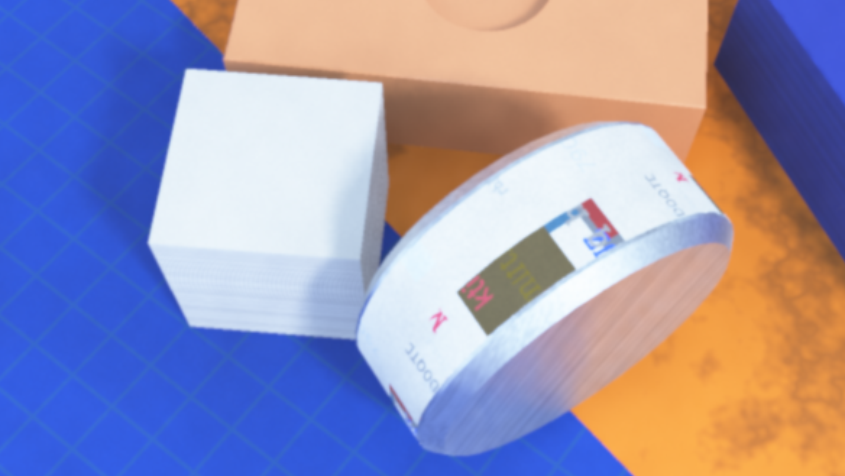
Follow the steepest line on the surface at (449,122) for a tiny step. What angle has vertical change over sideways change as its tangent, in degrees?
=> Approx. 90°.
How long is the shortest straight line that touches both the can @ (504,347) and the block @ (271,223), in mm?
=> Approx. 10 mm.
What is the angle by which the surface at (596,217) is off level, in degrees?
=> Approx. 3°.
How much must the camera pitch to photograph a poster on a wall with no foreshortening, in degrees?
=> Approx. 62°.
